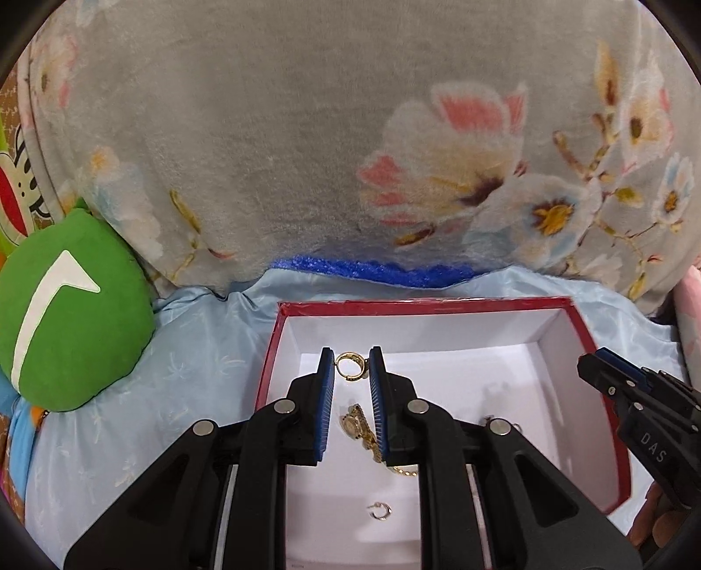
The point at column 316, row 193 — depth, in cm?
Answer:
Around 28.3 centimetres.
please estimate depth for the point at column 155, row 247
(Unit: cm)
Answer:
Around 31.8 centimetres.
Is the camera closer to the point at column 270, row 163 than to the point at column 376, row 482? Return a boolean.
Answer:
False
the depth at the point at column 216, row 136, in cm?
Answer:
Around 21.8 centimetres.
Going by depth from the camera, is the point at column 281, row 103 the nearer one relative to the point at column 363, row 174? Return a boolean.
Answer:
True
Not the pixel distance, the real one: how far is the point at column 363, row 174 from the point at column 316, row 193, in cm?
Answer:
Around 5.6 centimetres.
